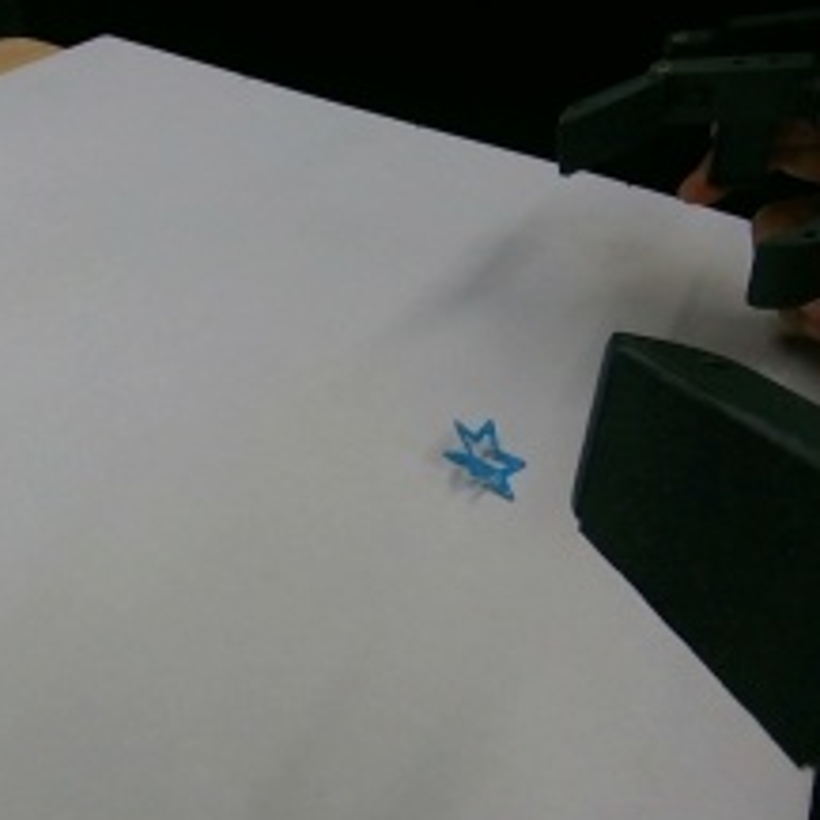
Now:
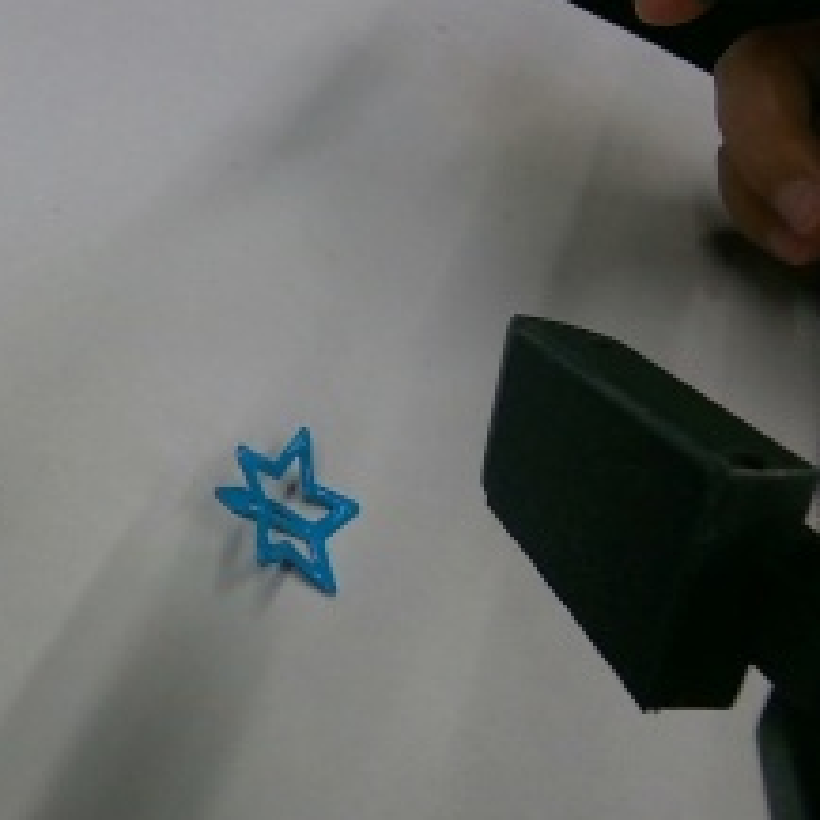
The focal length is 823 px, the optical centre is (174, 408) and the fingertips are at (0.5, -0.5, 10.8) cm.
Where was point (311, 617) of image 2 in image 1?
[502, 512]
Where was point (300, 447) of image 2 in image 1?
[489, 429]
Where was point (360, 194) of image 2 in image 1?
[519, 315]
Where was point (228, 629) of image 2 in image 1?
[450, 515]
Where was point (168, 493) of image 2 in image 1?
[413, 453]
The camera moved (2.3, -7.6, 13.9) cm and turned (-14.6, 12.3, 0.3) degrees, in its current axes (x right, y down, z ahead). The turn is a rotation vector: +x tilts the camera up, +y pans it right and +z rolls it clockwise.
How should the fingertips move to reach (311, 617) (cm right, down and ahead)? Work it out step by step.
In image 1: (502, 512)
Lens distortion: small
With the camera's turn undone = (502, 512) rotated by (14.6, -12.3, -0.3) degrees = (310, 299)
Shift in y = 299 - 617 = -318 px
Pixels from centre = 299 - 408 = -109 px
Depth = (focal length * move down - pixels from centre * move ahead) / shift = (823 * (-7.6) - (-109) * 13.9) / (-318) = (-6254.8 - (-1515.1)) / (-318) = -4739.7 / (-318) = 14.9 cm
Right of the camera = (x - centre x) * depth / focal length = (311 - 174) * 14.9 / 823 = 2.5 cm
Down from the camera = (y - centre y) * depth / focal length = (617 - 408) * 14.9 / 823 = 3.8 cm
From the fingertips = (right, down, depth) - fingertips = (2.5, 3.8, 14.9) - (0.5, -0.5, 10.8) = (2.0, 4.3, 4.1) cm
Between the fingers? no
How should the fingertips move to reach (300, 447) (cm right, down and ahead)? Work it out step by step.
In image 1: (489, 429)
Lens distortion: small
With the camera's turn undone = (489, 429) rotated by (14.6, -12.3, -0.3) degrees = (303, 219)
Shift in y = 219 - 447 = -228 px
Pixels from centre = 219 - 408 = -189 px
Depth = (focal length * move down - pixels from centre * move ahead) / shift = (823 * (-7.6) - (-189) * 13.9) / (-228) = (-6254.8 - (-2627.1)) / (-228) = -3627.7 / (-228) = 15.9 cm
Right of the camera = (x - centre x) * depth / focal length = (300 - 174) * 15.9 / 823 = 2.4 cm
Down from the camera = (y - centre y) * depth / focal length = (447 - 408) * 15.9 / 823 = 0.8 cm
From the fingertips = (right, down, depth) - fingertips = (2.4, 0.8, 15.9) - (0.5, -0.5, 10.8) = (1.9, 1.3, 5.1) cm
Between the fingers? no
